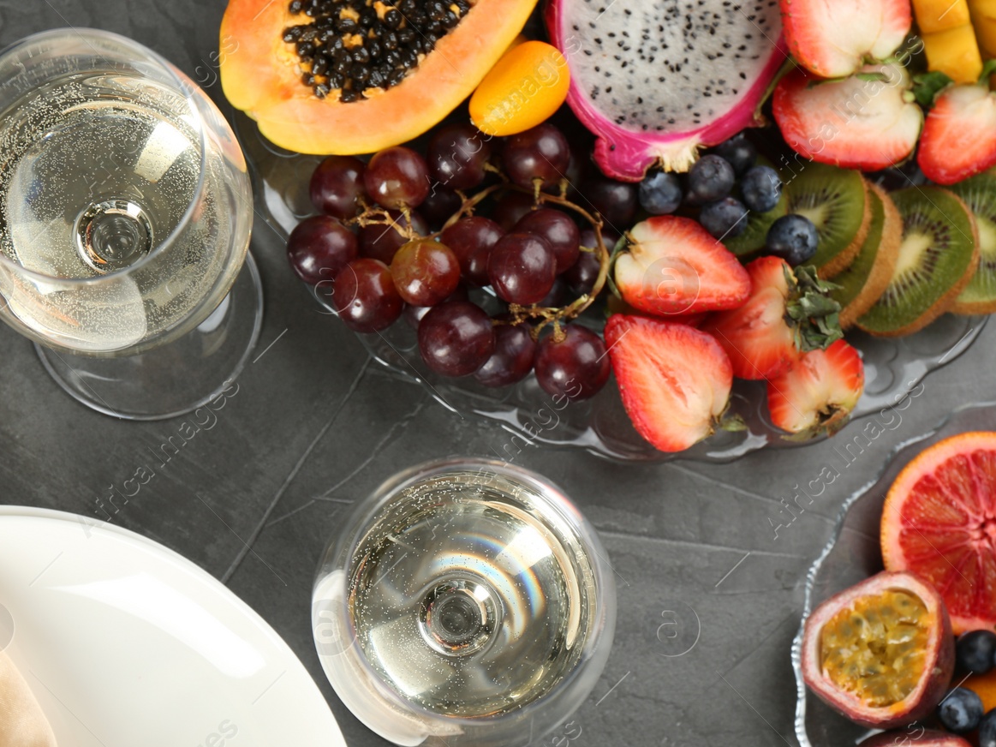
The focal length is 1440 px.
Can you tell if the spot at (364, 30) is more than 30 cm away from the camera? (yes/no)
yes
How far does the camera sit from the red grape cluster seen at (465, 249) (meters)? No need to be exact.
0.45 m
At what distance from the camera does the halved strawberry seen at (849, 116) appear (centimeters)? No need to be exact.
46 cm
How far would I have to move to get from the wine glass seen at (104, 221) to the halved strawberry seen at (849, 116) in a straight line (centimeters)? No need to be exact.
23 cm
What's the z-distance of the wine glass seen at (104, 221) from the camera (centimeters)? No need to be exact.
42 cm
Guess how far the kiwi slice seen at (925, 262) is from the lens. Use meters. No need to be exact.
0.47 m
